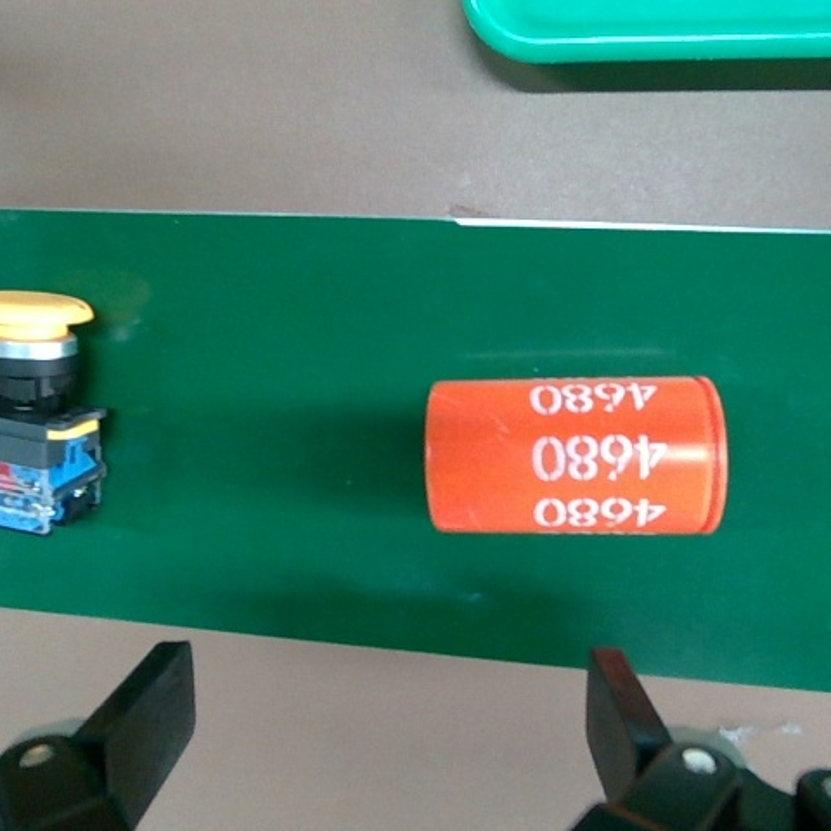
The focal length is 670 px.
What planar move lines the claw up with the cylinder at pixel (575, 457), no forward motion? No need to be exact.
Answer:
Right 5 centimeters / up 5 centimeters
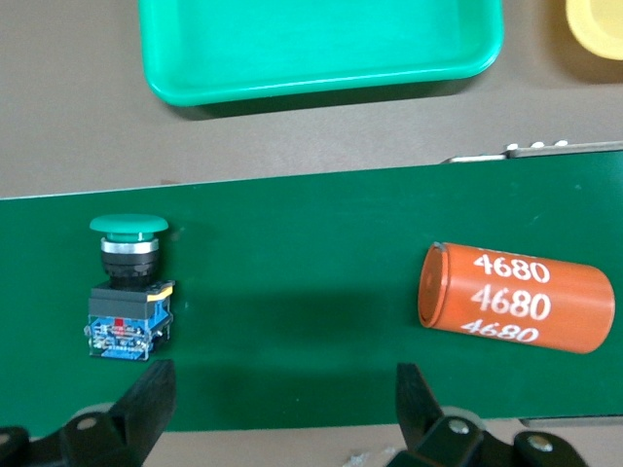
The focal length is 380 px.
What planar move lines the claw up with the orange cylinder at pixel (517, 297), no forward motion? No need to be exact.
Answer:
Right 11 centimeters / up 3 centimeters
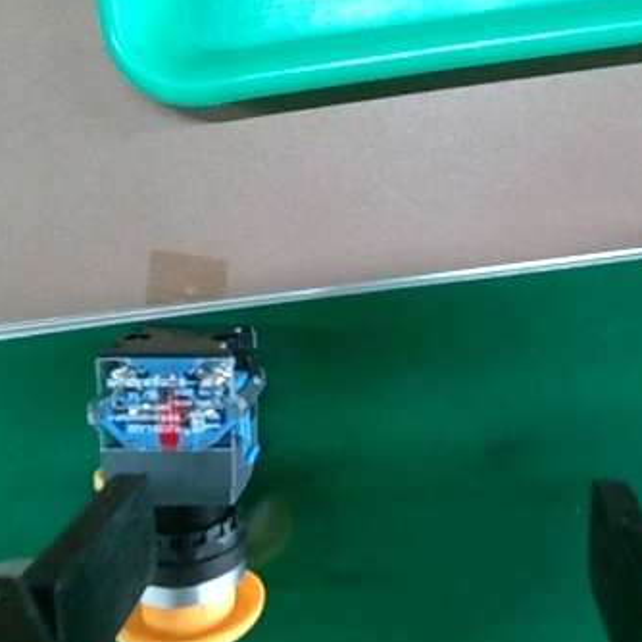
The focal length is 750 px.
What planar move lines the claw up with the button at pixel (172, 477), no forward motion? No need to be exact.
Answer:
Left 5 centimeters / up 0 centimeters
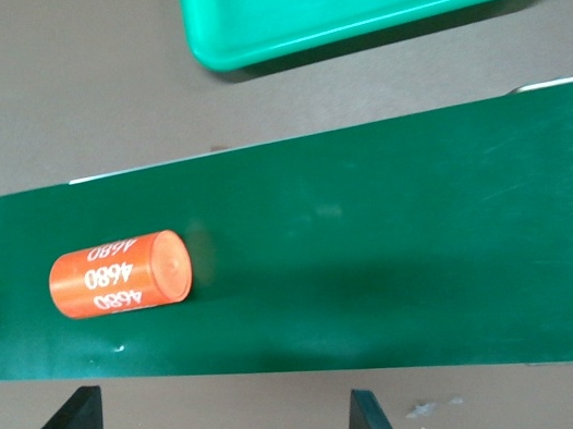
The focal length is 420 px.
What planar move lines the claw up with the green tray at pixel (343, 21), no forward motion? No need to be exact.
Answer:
Right 7 centimeters / up 20 centimeters
